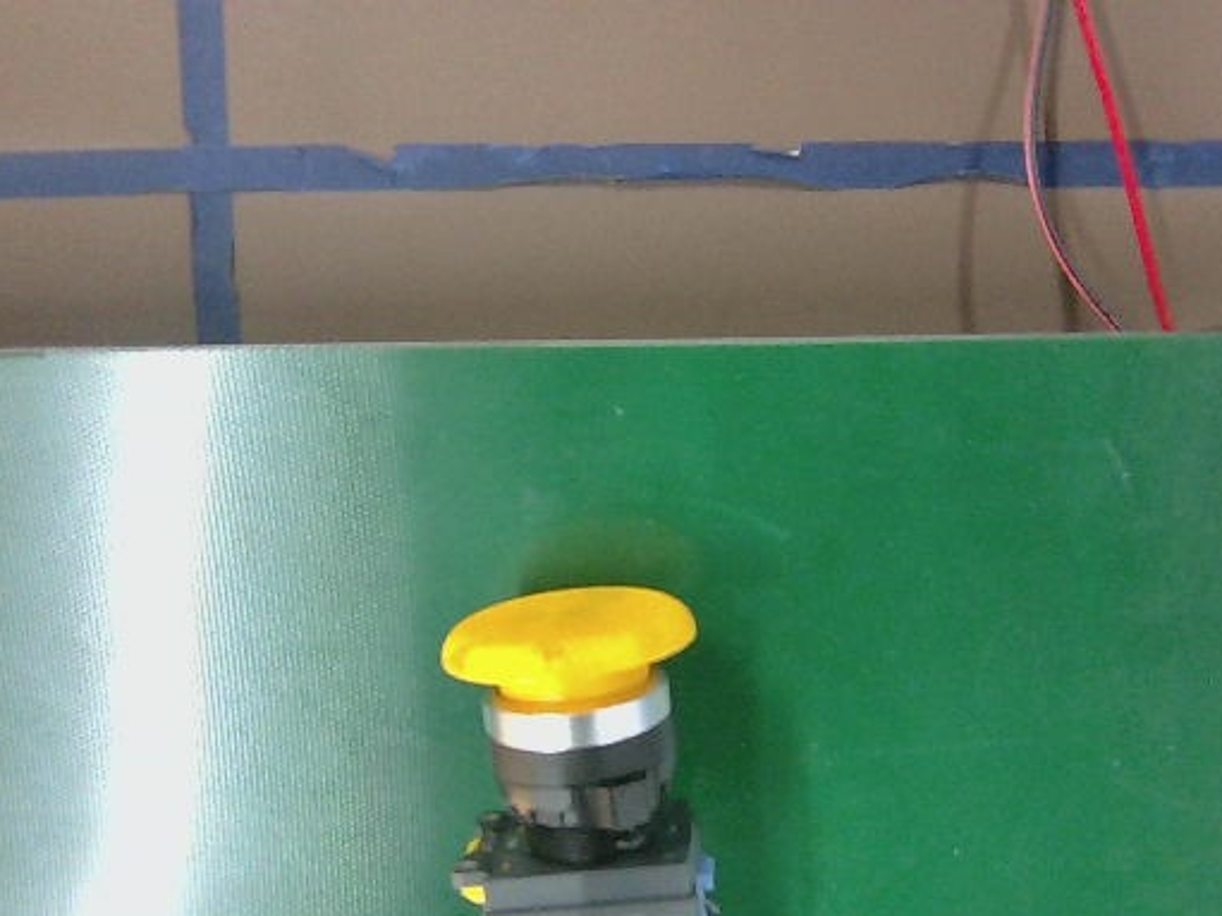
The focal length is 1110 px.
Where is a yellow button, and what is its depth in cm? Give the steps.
Pixel: (563, 651)
Edges: (443, 649), (680, 649)
Span in the image = 680 - 443 = 237 px
Real span: about 3.7 cm
Distance from the camera = focal length * real span / span in the image = 1110 * 3.7 / 237 = 17.3 cm
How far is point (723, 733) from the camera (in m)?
0.19
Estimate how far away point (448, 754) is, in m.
0.19
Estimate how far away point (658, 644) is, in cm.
17.1
